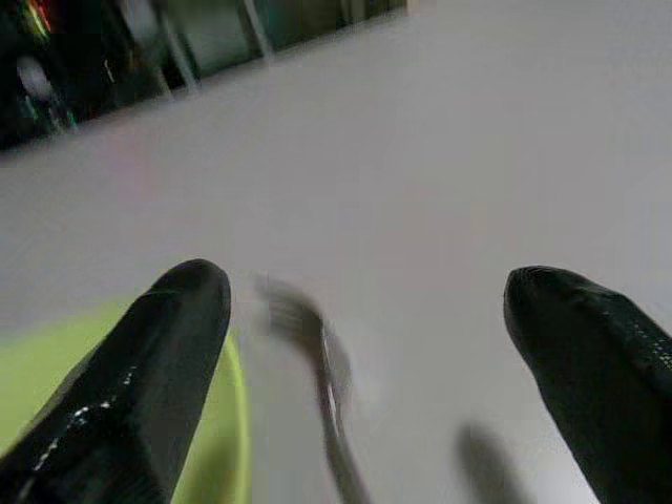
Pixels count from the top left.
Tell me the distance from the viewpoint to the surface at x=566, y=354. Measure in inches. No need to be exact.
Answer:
3 inches
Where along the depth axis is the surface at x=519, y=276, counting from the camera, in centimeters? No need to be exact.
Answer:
10 centimeters
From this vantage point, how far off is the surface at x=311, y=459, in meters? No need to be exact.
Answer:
0.11 meters
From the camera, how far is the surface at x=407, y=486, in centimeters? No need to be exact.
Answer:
10 centimeters
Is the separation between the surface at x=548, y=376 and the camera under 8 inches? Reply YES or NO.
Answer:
YES
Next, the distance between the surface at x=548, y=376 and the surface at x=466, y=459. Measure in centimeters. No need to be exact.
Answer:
4 centimeters
